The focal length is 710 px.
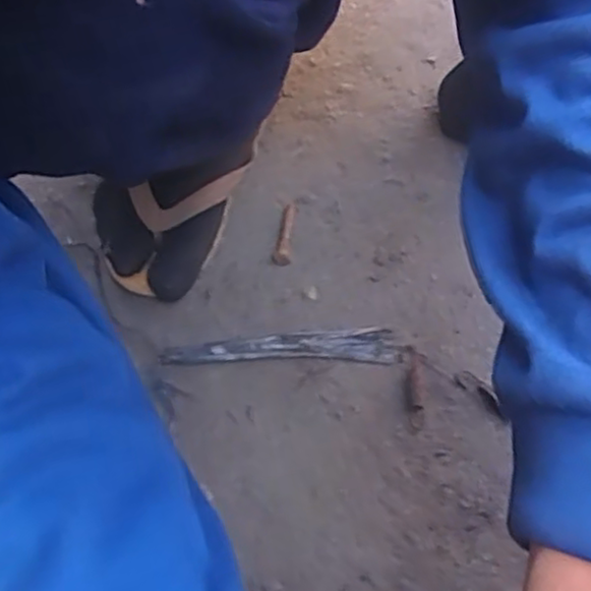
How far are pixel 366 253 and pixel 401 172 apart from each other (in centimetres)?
8.7

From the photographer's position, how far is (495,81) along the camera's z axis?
26.0cm

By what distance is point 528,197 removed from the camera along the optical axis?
0.242m

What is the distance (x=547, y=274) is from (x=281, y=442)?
26.4cm

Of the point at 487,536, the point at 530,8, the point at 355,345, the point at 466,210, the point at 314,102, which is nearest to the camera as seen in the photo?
the point at 530,8

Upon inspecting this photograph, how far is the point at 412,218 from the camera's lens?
0.552 metres

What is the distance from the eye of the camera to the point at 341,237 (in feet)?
1.772

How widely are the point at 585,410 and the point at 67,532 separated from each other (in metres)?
0.152

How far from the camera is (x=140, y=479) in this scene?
240mm

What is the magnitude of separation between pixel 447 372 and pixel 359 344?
61mm

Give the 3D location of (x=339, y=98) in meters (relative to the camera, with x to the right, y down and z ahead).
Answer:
(0.039, -0.176, 0.618)

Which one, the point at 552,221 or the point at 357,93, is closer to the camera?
the point at 552,221

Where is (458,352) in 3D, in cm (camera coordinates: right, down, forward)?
(11.0, 3.8, 48.4)

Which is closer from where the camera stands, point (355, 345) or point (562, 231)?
point (562, 231)

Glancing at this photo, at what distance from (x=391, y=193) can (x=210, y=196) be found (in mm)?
148

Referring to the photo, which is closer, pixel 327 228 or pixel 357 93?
pixel 327 228

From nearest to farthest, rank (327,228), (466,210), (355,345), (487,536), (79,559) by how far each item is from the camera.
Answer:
1. (79,559)
2. (466,210)
3. (487,536)
4. (355,345)
5. (327,228)

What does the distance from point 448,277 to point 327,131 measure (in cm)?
17.1

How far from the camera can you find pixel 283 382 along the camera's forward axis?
1.558 ft

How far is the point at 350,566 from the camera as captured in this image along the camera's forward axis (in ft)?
1.366

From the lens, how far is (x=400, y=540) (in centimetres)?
42.4

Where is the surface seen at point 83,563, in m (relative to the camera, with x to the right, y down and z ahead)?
(-0.062, 0.078, 0.213)

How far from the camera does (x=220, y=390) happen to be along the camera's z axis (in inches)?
18.28
